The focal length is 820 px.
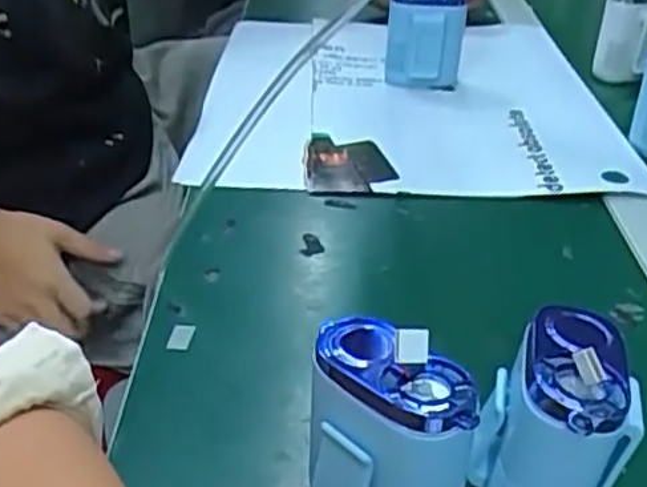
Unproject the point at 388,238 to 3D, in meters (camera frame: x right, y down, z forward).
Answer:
(0.044, -0.003, 0.562)

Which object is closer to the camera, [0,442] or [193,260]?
[0,442]

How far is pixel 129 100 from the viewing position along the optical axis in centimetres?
91.7

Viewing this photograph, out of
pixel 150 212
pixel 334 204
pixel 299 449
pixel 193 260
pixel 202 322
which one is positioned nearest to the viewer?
pixel 299 449

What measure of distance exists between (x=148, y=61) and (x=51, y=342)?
75.8 centimetres

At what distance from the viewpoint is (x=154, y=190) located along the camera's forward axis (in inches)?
34.47

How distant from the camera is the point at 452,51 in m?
0.729

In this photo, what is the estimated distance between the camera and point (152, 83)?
3.447 ft

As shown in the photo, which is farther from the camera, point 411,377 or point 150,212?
point 150,212

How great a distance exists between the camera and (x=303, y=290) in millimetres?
490

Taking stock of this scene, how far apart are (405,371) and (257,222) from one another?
271 mm

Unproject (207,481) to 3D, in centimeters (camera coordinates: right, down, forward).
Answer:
(-5.3, 10.8, 36.7)

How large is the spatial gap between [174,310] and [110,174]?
1.318 feet

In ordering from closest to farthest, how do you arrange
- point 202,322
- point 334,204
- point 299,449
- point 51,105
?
1. point 299,449
2. point 202,322
3. point 334,204
4. point 51,105

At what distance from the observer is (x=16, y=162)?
0.761m

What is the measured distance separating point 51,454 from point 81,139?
56.5 cm

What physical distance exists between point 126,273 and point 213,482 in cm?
45.5

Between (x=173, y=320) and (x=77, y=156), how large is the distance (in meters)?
0.389

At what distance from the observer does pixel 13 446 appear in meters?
0.281

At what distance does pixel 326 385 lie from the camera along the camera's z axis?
308mm

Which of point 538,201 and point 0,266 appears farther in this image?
point 0,266

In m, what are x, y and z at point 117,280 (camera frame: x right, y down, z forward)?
(-0.198, 0.035, 0.784)

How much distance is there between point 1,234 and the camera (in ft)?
2.445
